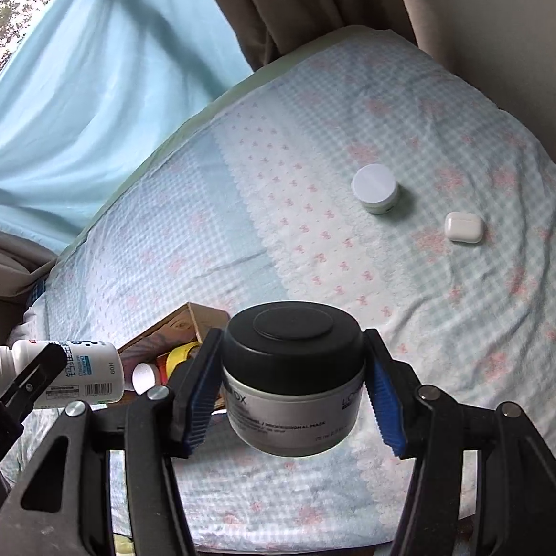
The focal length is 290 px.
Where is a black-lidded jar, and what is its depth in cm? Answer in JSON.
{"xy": [293, 379], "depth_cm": 8.2}
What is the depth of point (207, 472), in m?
0.432
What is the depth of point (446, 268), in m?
0.377
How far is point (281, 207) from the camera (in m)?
0.522
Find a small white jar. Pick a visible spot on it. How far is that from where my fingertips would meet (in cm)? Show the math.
Where the fingertips would meet: pixel (292, 342), depth ≈ 12.9 cm
Small white jar: pixel (375, 188), depth ≈ 41.3 cm
Ahead = object depth − fingertip depth = 41.3 − 12.9 = 28.4 cm
Right of the fingertips ≈ 12.6 cm
Down from the fingertips ≈ -14.5 cm
Distance = √(ahead² + right² + down²) = √(28.4² + 12.6² + (-14.5)²) = 34.3 cm
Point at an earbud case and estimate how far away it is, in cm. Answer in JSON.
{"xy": [464, 228], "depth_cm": 36.1}
